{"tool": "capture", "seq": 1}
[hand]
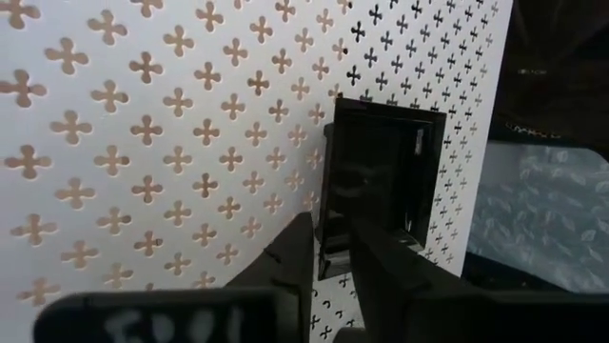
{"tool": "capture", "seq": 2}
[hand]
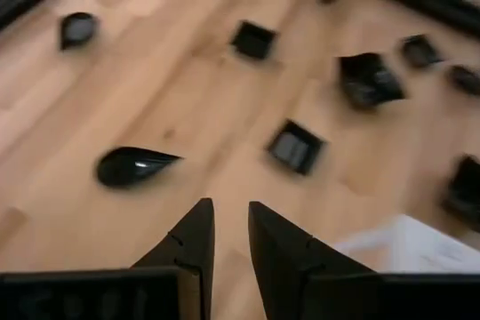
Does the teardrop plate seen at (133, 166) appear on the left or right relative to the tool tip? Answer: left
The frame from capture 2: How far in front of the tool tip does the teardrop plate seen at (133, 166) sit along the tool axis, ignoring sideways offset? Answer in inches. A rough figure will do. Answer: about 8 in
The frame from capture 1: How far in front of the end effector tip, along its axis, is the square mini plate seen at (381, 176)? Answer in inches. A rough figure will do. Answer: about 1 in
